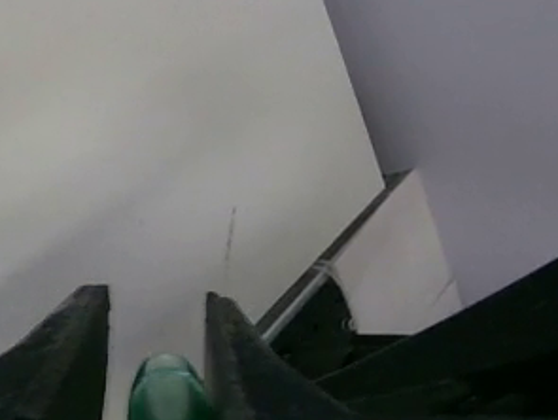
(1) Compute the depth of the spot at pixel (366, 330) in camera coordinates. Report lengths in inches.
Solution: 26.4
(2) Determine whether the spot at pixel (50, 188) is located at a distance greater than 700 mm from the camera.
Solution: No
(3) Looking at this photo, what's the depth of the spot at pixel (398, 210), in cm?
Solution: 74.1
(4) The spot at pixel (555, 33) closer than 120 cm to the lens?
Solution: Yes
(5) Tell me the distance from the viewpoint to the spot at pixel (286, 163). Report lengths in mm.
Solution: 611
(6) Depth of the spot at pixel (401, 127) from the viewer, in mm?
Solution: 756
